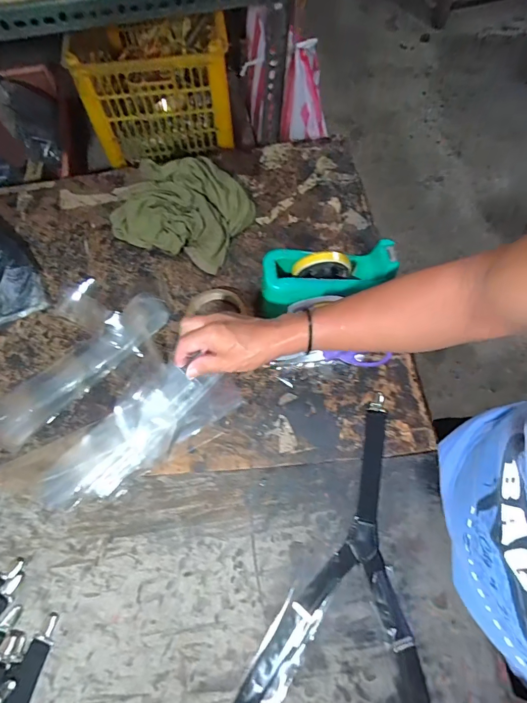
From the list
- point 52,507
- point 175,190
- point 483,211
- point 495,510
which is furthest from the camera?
point 483,211

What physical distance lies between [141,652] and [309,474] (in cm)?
30.0

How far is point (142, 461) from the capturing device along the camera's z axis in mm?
540

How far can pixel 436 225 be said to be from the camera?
1.601 metres

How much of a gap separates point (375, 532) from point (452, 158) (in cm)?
180.0

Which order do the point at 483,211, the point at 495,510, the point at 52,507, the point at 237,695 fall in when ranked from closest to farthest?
the point at 495,510 < the point at 237,695 < the point at 52,507 < the point at 483,211

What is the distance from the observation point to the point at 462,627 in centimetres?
46.2

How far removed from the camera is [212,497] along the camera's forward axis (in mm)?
530

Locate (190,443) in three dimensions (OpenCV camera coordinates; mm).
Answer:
(-106, 134, 555)

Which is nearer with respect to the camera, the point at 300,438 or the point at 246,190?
the point at 300,438

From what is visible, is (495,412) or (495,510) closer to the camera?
(495,510)

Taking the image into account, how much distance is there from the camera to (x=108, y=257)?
0.657 m

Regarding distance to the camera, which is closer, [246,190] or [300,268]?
[300,268]

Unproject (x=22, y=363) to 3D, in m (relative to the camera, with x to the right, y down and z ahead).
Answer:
(-0.382, 0.020, 0.604)

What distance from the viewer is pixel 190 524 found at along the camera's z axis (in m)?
0.519

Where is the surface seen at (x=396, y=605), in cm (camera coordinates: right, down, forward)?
(16.5, 31.5, 47.3)

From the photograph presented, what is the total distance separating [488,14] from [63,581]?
2.792 metres

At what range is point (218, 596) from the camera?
0.489 meters

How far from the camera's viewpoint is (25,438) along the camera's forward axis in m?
0.563

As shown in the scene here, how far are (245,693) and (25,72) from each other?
4.089 ft

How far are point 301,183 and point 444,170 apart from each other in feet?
4.457

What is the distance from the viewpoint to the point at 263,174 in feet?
2.277

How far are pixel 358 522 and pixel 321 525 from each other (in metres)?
0.049
